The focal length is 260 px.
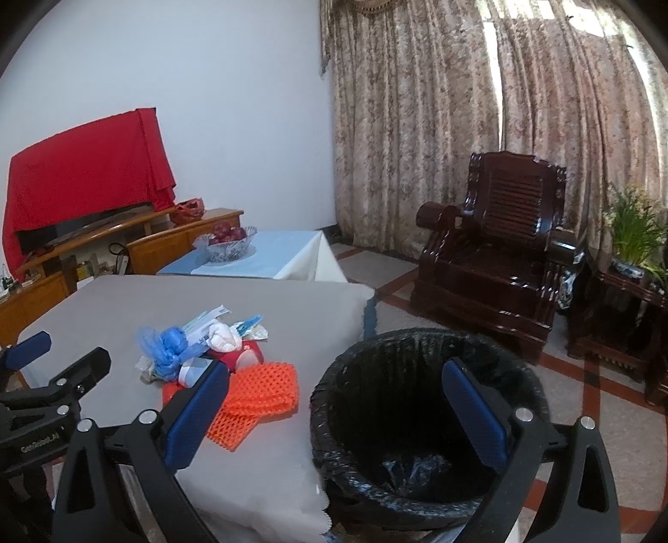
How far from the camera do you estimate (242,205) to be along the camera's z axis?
7.100 feet

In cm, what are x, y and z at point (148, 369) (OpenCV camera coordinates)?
(-33.7, 17.2, 36.5)

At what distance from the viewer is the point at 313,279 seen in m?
1.159

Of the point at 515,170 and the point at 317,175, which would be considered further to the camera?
the point at 317,175

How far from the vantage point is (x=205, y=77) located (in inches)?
60.28

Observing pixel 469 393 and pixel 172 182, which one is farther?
pixel 172 182

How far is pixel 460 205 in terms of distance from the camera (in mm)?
1652

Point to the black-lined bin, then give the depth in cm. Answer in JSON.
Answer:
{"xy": [421, 421], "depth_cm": 46.1}

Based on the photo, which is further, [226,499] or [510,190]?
[510,190]

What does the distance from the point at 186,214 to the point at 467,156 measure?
2.046 metres

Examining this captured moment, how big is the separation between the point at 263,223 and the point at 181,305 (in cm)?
182.1

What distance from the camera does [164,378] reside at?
1.079 ft

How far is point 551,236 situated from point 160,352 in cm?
133.9

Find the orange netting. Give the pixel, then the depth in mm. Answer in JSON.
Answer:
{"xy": [259, 391], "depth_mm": 314}

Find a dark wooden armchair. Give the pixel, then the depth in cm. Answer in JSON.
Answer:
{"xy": [499, 259], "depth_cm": 132.4}

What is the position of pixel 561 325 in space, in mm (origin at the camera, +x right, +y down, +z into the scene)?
(1463, 319, 1196)

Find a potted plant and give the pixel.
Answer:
[631,237]

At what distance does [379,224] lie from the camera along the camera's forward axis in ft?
8.302

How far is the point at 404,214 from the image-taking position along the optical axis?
228.8 centimetres

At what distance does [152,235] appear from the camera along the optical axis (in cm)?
132.4

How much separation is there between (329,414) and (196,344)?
22.7 cm
